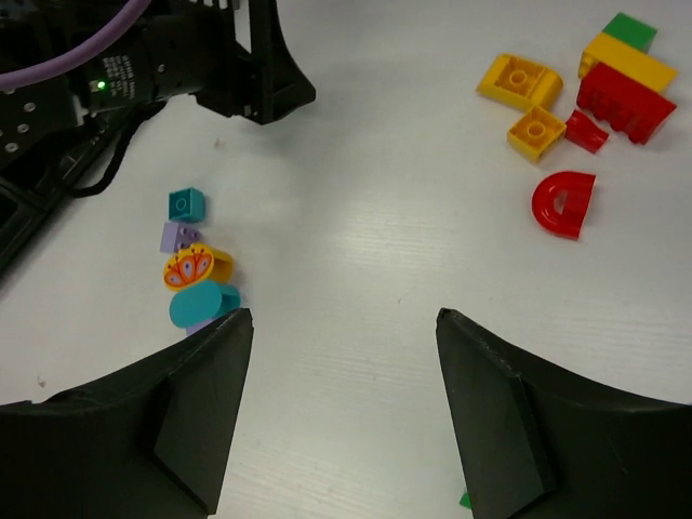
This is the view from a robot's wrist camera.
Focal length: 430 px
- Of the two sideways gaps around the green brick near 623,27, is the gap to the left border the smaller one?
A: no B: yes
- A
- Suppose the planner mirrors the frame horizontally. Which side, left or right, holds the green brick near 623,27?
A: left B: right
- A
- Turning the image 90 degrees clockwise, in which half would the small red lego near 570,184 land, bottom or top?
A: top B: bottom
- B
- If a tag for the gripper must sit beside it facing the yellow square brick near 539,130, should it go on the gripper's right or left side?
A: right B: left
- A
